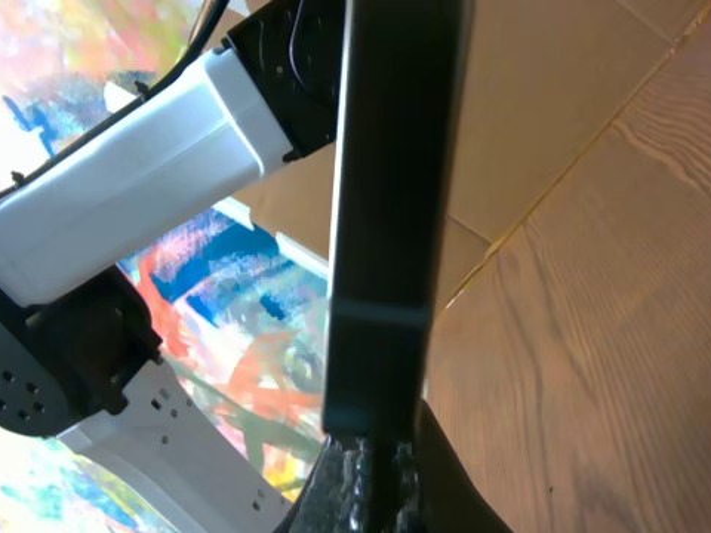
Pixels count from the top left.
1. The surface at 679,227 — depth? Measure in cm. Format: JSON
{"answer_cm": 43.0}
2. What's the depth of the surface at 628,339 in this frame? Measure in cm. Format: JSON
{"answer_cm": 41.1}
3. Please give distance of the surface at 679,227 from the surface at 166,308. Measure in cm. Format: JSON
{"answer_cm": 91.3}
4. Tell me the distance from the camera to the surface at 581,301. Measure in cm. Format: JSON
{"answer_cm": 50.8}
5. Which would the camera see as farther away: the surface at 677,447 or the surface at 276,478? Format: JSON
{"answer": "surface at 276,478"}
